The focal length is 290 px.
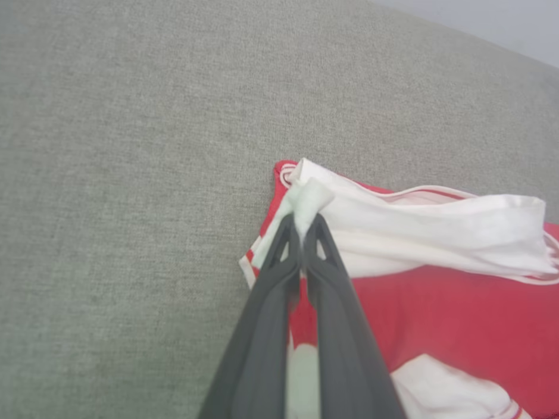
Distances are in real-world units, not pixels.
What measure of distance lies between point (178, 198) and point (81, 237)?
0.048 meters

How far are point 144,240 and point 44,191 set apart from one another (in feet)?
0.187

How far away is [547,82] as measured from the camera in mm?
311

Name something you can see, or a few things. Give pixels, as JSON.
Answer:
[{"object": "white sleeve", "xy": [430, 228]}]

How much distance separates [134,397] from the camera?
0.134m

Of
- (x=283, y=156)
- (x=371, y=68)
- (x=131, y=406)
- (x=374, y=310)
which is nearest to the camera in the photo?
(x=131, y=406)

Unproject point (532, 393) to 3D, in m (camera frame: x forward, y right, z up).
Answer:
(0.155, 0.152, -0.112)

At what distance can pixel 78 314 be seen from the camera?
14.1cm

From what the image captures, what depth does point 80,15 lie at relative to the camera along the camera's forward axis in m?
0.214

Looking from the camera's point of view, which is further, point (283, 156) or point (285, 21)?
point (285, 21)

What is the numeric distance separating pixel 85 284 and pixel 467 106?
1.034 ft

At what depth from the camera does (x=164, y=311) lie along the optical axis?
147mm

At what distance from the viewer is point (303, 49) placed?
23.9 centimetres

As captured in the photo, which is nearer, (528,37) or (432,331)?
(432,331)

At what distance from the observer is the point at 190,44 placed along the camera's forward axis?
0.218m

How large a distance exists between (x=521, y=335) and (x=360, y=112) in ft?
0.625

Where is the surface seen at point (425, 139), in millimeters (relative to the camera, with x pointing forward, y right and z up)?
(220, 117, 57)

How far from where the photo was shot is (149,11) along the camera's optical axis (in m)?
0.228
